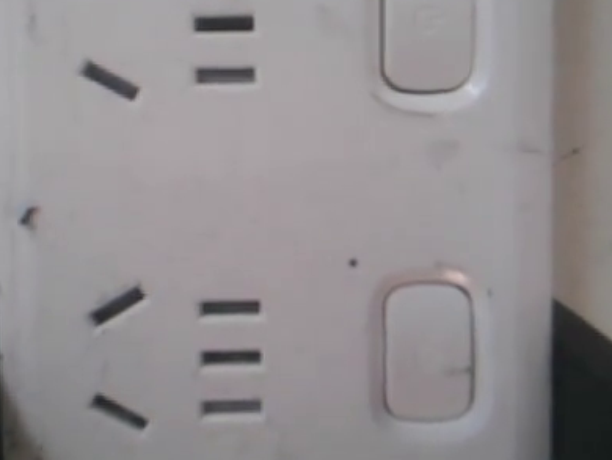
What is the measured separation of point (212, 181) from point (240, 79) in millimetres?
12

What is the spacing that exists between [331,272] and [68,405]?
0.034 meters

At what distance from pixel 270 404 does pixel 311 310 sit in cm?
1.7

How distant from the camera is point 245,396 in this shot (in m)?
0.088

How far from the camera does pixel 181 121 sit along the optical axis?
0.084 m

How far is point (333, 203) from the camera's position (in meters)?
0.087

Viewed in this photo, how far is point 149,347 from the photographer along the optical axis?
89 millimetres

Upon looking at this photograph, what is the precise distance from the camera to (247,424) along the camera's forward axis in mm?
83

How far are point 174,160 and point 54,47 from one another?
18 millimetres

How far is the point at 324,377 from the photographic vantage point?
9.7 centimetres

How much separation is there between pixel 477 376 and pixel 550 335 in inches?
0.43

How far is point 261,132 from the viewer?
8.5 cm

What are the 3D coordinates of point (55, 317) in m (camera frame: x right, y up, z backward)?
(-0.028, -0.010, -0.088)

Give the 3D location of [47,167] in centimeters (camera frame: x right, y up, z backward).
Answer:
(-2.9, 0.7, -8.5)

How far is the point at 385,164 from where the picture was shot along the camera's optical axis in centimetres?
8.7

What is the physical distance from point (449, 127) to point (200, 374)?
4.0 centimetres

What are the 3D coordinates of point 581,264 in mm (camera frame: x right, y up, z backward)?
(46, -5, -133)

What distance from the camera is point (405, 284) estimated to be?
8.9cm
